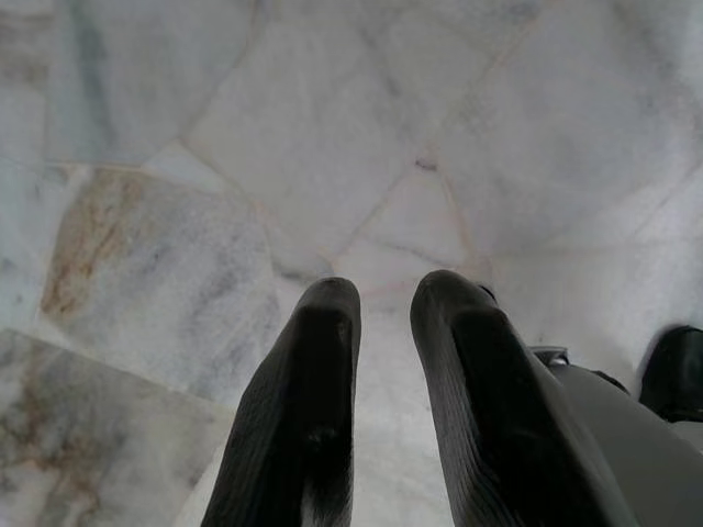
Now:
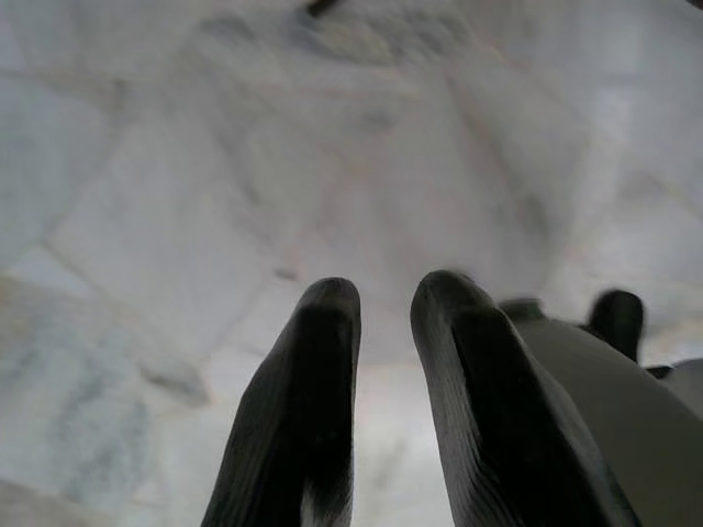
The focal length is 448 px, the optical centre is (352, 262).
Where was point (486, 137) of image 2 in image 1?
[633, 26]
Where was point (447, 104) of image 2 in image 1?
out of view
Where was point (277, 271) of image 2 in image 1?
[417, 163]
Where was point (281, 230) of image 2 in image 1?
[423, 121]
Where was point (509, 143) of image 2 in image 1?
[658, 31]
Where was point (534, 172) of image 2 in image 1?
[684, 60]
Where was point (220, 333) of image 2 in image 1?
[358, 224]
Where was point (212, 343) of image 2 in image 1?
[350, 234]
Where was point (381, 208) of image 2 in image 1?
[525, 98]
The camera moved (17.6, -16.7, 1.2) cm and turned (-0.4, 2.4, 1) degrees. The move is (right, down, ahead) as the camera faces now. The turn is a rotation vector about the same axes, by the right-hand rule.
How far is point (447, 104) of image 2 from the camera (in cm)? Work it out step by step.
Same point in image 1: out of view, so can't triangulate
Depth ≈ 62.0 cm
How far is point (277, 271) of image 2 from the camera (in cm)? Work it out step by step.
Same point in image 1: (417, 163)
Lens distortion: small
Corrected for the turn = (417, 163) rotated by (0.4, -2.4, -1) degrees = (396, 159)
Parallax in x = 396 - 277 = 119 px
Pixels from centre = 396 - 352 = 44 px
Depth = (focal length · move right - pixels from centre · move ahead) / parallax = (448 · 17.6 - 44 · 1.2) / 119 = (7884.8 - 52.8) / 119 = 7832 / 119 = 65.8 cm
